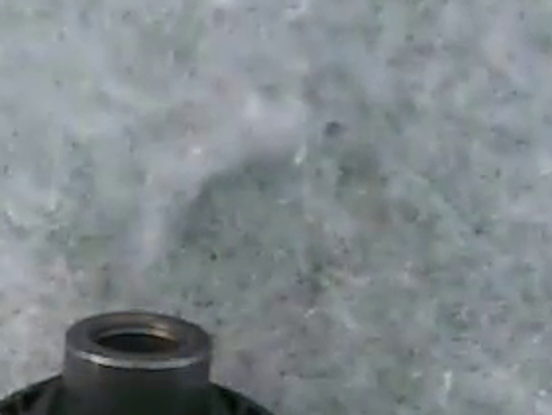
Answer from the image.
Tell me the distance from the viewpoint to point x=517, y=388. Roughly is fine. 14 centimeters.
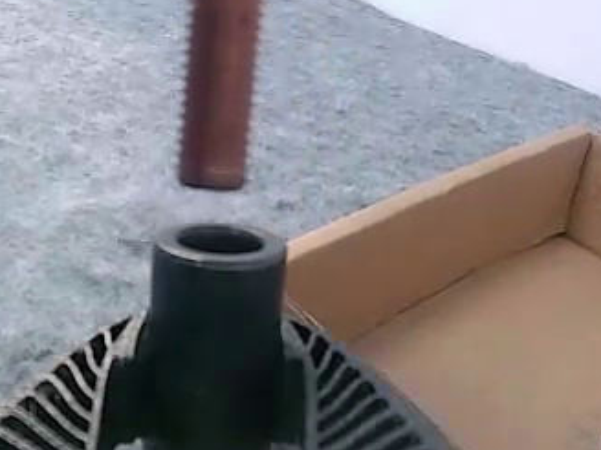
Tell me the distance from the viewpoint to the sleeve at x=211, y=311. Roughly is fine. 11 centimeters.
